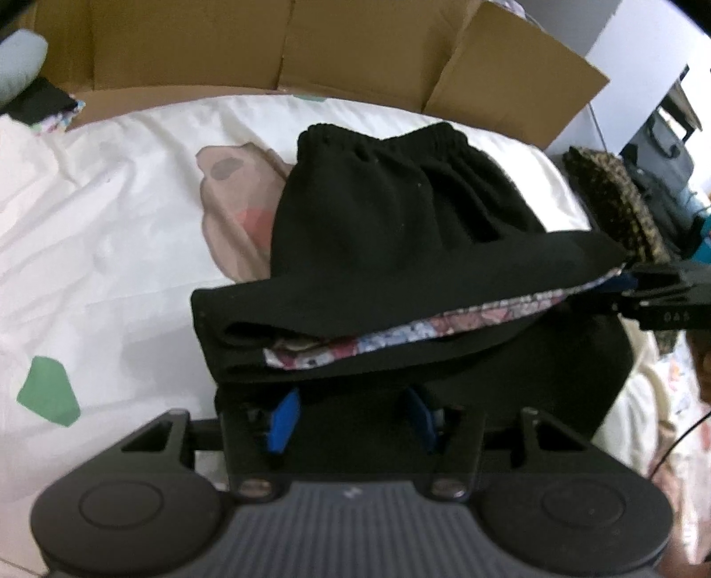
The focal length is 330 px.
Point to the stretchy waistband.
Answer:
(385, 146)

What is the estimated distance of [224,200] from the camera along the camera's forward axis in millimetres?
221

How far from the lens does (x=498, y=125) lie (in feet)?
1.299

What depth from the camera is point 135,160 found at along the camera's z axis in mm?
212

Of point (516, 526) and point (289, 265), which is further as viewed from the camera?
point (289, 265)

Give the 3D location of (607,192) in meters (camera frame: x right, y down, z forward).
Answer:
(0.366, -0.160, 0.364)

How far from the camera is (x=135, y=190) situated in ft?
0.664

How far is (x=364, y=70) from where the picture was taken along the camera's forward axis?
1.143 feet

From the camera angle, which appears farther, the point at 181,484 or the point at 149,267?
the point at 149,267

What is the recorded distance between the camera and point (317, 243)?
0.646 ft

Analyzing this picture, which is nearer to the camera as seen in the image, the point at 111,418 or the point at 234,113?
the point at 111,418

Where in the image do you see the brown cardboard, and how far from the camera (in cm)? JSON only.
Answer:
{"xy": [267, 45], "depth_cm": 31.6}

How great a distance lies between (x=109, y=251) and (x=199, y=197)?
0.080m

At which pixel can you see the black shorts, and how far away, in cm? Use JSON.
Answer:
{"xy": [378, 231], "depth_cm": 20.7}

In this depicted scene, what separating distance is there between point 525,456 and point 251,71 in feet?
1.586

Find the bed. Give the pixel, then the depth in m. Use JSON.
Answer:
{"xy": [111, 231], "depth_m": 0.186}

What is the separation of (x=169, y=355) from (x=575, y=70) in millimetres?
524

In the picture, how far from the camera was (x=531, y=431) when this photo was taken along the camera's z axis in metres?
0.072

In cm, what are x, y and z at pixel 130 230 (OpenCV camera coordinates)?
(-16.6, -5.1, 19.2)

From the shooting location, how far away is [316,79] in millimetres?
360

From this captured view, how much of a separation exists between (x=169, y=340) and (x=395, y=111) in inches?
14.07
